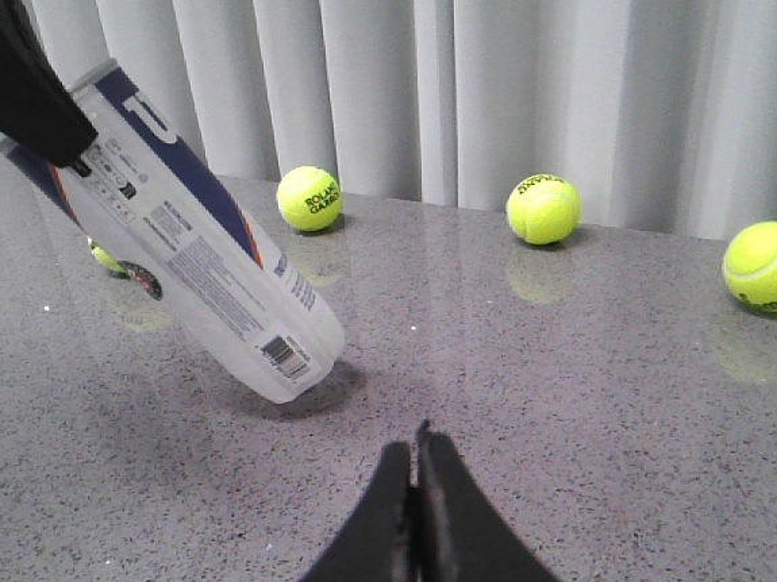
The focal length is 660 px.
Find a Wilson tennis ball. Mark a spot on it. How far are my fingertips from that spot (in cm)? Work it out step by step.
Where the fingertips would meet: pixel (423, 488), depth ≈ 11.7 cm
Wilson tennis ball: pixel (776, 263), depth ≈ 47.9 cm
Forward = object depth - fingertip depth = 47.9 - 11.7 = 36.2 cm
Right of the fingertips ≈ 26.1 cm
Down from the fingertips ≈ -6.2 cm
Distance = sqrt(forward^2 + right^2 + down^2) = sqrt(36.2^2 + 26.1^2 + (-6.2)^2) = 45.1 cm
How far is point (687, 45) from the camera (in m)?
0.600
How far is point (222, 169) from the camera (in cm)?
95.5
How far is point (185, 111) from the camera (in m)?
0.955
